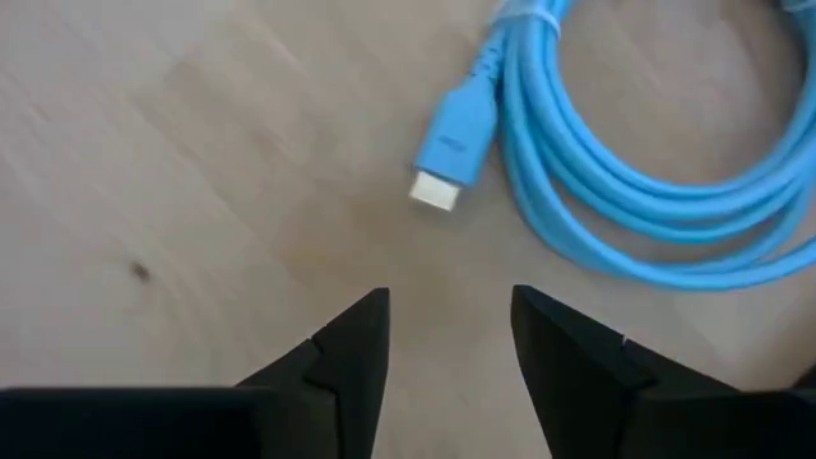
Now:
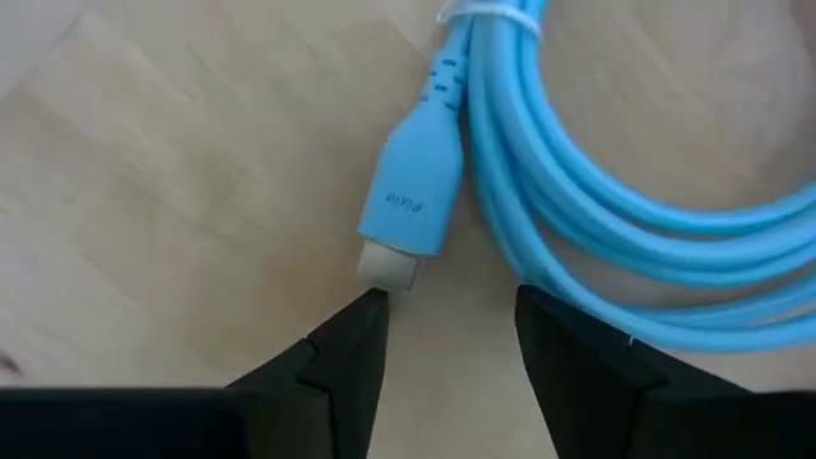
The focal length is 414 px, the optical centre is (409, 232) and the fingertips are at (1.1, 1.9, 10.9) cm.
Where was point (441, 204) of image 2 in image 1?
[479, 147]
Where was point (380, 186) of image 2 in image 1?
[435, 131]
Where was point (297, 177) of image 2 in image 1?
[372, 130]
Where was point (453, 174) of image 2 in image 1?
[489, 126]
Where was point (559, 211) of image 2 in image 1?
[565, 163]
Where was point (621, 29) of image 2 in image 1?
[623, 48]
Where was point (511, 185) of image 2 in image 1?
[531, 140]
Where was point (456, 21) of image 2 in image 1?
[499, 23]
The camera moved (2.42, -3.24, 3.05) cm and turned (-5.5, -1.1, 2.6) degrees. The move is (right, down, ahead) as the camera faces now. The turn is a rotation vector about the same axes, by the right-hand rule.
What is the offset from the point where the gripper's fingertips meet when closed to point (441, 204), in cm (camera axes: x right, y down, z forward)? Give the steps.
In image 1: (479, 147)
Lens distortion: small
With the camera's turn undone = (479, 147) rotated by (5.5, 1.1, -2.6) degrees = (484, 101)
Disparity in y = 101 - 204 = -103 px
Pixels from centre = 101 - 232 = -131 px
Depth = (focal length · move down - pixels from centre · move ahead) / disparity = (414 · (-3.24) - (-131) · 3.05) / (-103) = (-1341.36 - (-399.55)) / (-103) = -941.81 / (-103) = 9.1 cm
Right of the camera = (x - centre x) · depth / focal length = (441 - 409) · 9.1 / 414 = 0.7 cm
Down from the camera = (y - centre y) · depth / focal length = (204 - 232) · 9.1 / 414 = -0.6 cm
From the fingertips = (right, down, depth) - fingertips = (0.7, -0.6, 9.1) - (1.1, 1.9, 10.9) = (-0.4, -2.5, -1.8) cm
Between the fingers? no
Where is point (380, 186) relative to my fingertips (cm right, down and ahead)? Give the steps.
In image 1: (435, 131)
Lens distortion: small
With the camera's turn undone = (435, 131) rotated by (5.5, 1.1, -2.6) degrees = (438, 86)
Disparity in y = 86 - 186 = -100 px
Pixels from centre = 86 - 232 = -146 px
Depth = (focal length · move down - pixels from centre · move ahead) / disparity = (414 · (-3.24) - (-146) · 3.05) / (-100) = (-1341.36 - (-445.3)) / (-100) = -896.06 / (-100) = 9.0 cm
Right of the camera = (x - centre x) · depth / focal length = (380 - 409) · 9.0 / 414 = -0.6 cm
Down from the camera = (y - centre y) · depth / focal length = (186 - 232) · 9.0 / 414 = -1.0 cm
From the fingertips = (right, down, depth) - fingertips = (-0.6, -1.0, 9.0) - (1.1, 1.9, 10.9) = (-1.7, -2.9, -1.9) cm
Between the fingers? no
